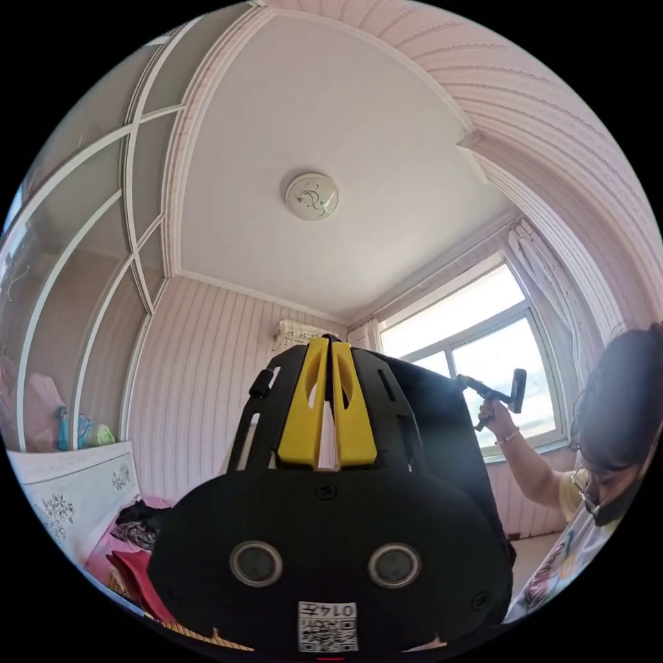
* **point-to-point distance pixel (x=478, y=242)–pixel (x=389, y=201) (meters):** 1.5
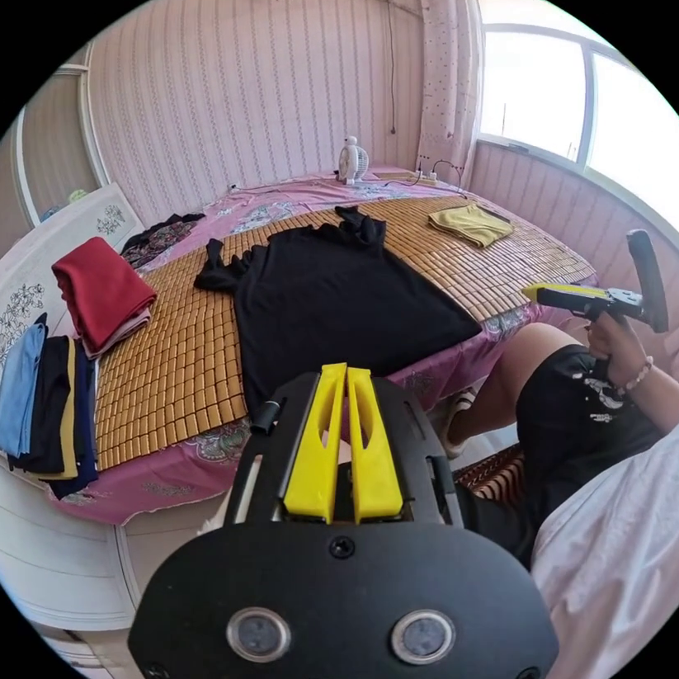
* **point-to-point distance pixel (x=512, y=249)–pixel (x=225, y=227) (meters):** 1.6
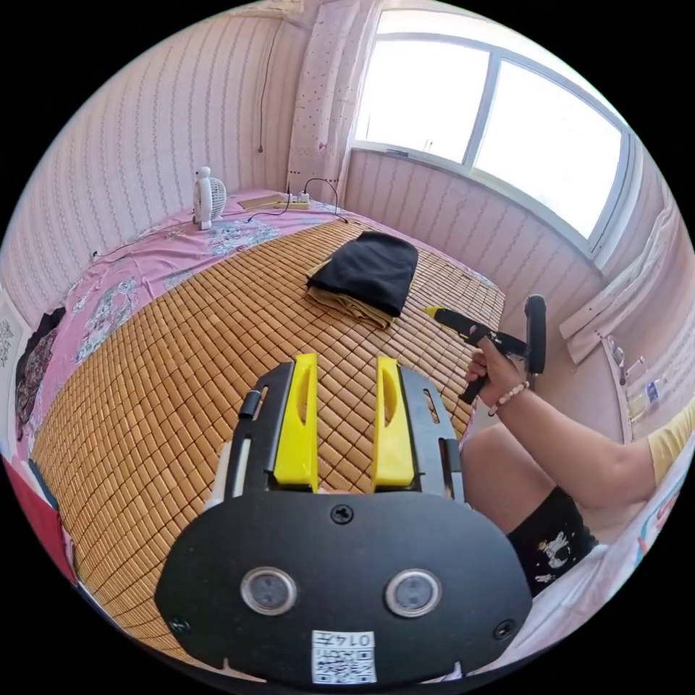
* **point-to-point distance pixel (x=422, y=300)–pixel (x=446, y=268) (meters):** 0.4
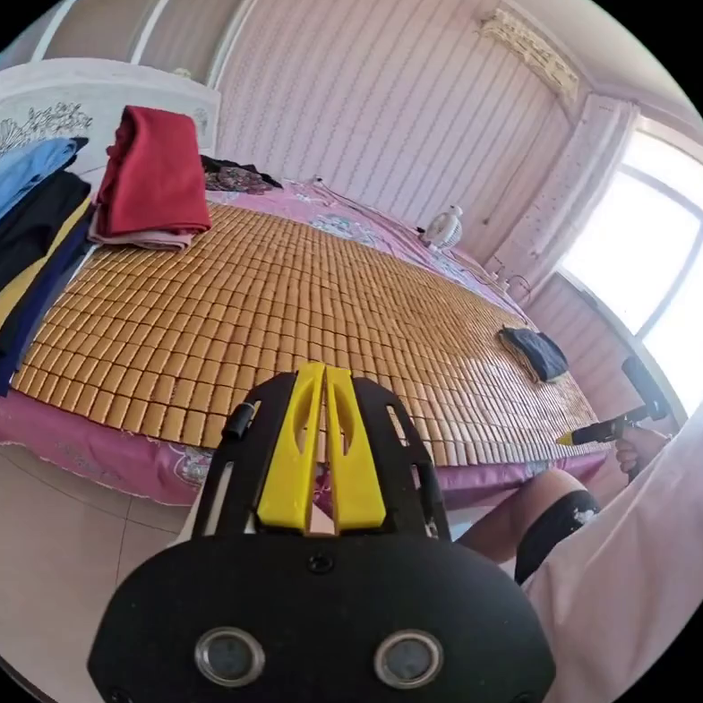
* **point-to-point distance pixel (x=347, y=263)–pixel (x=270, y=203) (meters):** 0.7
